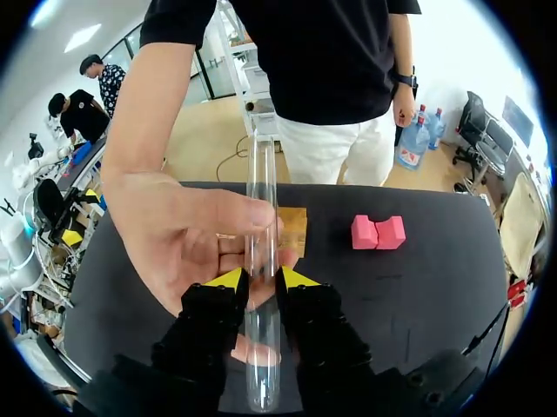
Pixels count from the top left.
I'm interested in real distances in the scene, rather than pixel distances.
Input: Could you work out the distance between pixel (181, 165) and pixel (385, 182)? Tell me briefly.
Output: Roughly 2006 millimetres in a straight line.
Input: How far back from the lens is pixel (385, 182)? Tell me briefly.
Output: Close to 1237 millimetres.
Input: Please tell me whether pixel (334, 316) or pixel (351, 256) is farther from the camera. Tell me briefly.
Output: Pixel (351, 256) is the more distant one.
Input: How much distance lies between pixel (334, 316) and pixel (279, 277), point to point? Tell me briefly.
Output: The distance is about 40 millimetres.
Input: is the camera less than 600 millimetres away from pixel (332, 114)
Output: yes
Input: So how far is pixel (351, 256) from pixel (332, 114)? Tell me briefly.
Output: 332 millimetres or so.
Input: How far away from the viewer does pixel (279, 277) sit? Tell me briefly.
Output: It's about 97 millimetres away.
